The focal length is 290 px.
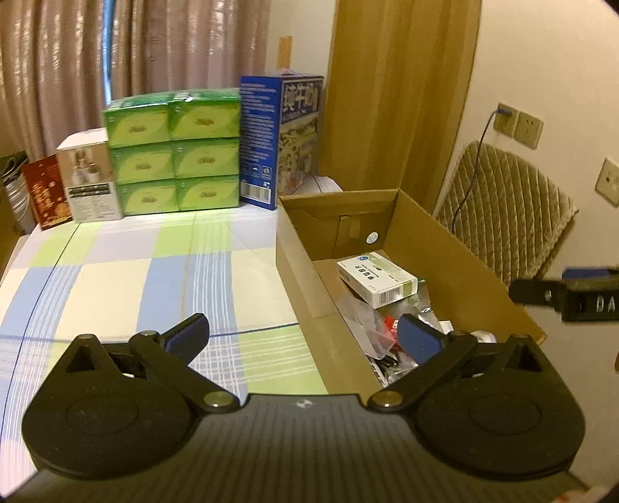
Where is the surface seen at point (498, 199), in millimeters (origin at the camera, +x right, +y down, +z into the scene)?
(526, -126, 651)

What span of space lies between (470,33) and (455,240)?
761 mm

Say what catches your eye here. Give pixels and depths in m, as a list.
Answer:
- checked tablecloth [155,278]: 0.403 m
- open cardboard box [457,271]: 0.349 m
- blue milk carton [281,139]: 0.514 m

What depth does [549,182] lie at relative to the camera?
500 mm

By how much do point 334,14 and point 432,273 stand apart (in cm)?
60.2

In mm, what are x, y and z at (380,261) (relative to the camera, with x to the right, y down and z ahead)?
(112, 24, 421)

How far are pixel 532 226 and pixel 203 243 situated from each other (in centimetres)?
74.3

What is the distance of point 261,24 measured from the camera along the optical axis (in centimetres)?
107.1

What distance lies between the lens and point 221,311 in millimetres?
373

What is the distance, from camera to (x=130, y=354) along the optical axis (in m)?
0.076

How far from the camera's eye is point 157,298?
37.2 cm

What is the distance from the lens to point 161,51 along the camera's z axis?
3.188ft

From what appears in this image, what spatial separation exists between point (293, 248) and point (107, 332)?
0.918 ft

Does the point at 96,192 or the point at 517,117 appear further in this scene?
the point at 517,117

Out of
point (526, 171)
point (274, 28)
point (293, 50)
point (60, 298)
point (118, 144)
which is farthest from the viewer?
point (274, 28)

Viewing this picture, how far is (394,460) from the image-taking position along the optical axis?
4.0 cm

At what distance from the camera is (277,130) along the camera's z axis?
493 mm

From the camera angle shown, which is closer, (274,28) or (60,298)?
(60,298)
